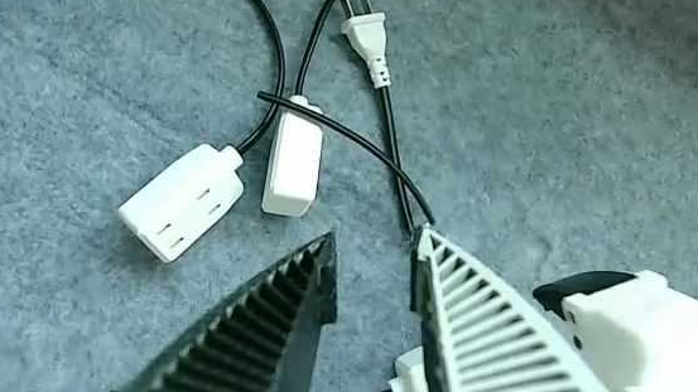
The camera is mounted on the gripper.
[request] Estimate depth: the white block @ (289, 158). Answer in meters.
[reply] That's 0.257 m.
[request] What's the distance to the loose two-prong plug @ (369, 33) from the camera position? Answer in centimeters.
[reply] Depth: 30.3 cm.
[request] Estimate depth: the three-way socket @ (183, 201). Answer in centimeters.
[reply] About 24.5 cm from the camera.
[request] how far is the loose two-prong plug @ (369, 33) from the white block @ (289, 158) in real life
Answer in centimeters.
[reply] Around 8.9 cm.
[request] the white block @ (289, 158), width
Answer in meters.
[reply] Around 0.022 m, I'd say.
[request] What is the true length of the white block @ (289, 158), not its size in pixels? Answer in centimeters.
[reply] 4.7 cm end to end.
